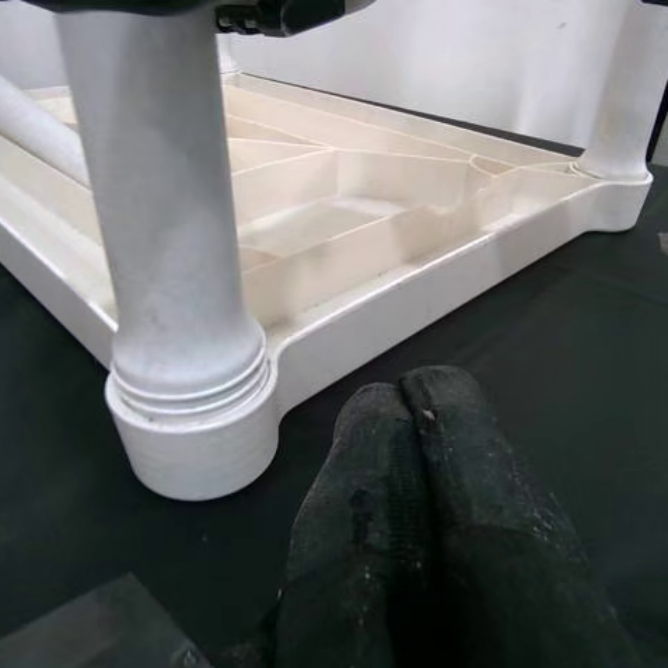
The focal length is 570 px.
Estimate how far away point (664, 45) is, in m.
0.262
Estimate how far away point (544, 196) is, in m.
0.289
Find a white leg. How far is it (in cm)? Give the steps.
Position in the image: (650, 31)
Edge pixels: (605, 86), (660, 99)
Size in pixels = √((660 - 605)² + (99 - 86)²) = 57 px
Physical size ≈ 2.8 cm
Distance from the camera = focal length × physical size / size in pixels = 570 × 2.8 / 57 = 28.0 cm
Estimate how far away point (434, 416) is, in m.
0.077
